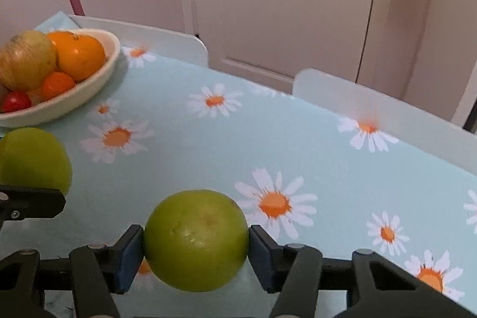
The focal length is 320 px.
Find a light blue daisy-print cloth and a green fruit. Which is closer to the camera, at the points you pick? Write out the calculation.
Light blue daisy-print cloth: pixel (322, 179), depth: about 23.7 cm
Green fruit: pixel (197, 231), depth: about 12.1 cm
Compare the depths: 12.1 < 23.7
Answer: green fruit
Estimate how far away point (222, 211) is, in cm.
12.8
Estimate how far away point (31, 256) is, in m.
0.085
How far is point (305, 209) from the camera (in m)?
0.220
